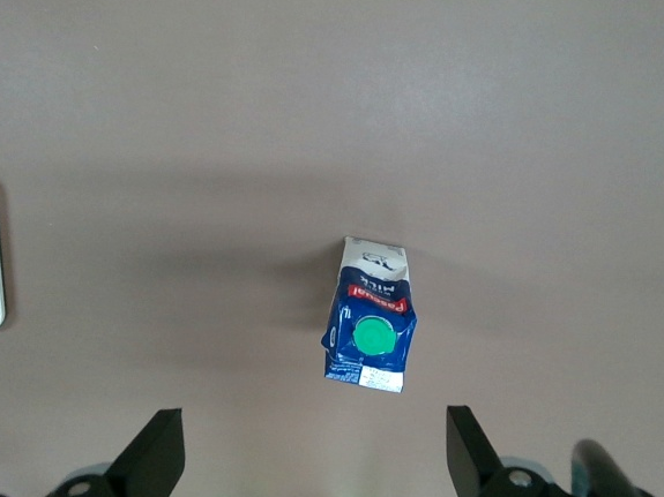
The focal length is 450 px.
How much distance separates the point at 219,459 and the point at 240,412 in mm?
89

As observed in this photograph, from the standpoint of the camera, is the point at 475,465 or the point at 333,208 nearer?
the point at 475,465

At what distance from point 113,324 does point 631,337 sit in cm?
69.4

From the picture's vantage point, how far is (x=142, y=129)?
538mm

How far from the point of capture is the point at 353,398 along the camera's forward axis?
622 mm

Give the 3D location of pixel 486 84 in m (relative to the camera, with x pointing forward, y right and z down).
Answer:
(0.507, 0.178, -0.188)

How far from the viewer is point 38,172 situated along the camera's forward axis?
1.823 feet

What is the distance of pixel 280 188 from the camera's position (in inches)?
21.62

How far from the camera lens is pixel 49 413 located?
648 mm

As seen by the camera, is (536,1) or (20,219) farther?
(20,219)

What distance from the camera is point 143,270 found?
1.916 feet

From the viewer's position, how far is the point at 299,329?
59.7 cm

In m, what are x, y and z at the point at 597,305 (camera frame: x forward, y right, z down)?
(0.570, 0.347, 0.074)

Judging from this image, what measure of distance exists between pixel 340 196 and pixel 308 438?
1.161 feet

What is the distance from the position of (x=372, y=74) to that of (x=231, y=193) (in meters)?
0.219

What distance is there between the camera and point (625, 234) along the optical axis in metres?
0.545

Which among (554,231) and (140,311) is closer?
(554,231)

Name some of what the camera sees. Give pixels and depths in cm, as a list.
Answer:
- milk [371,315]: 38.2 cm
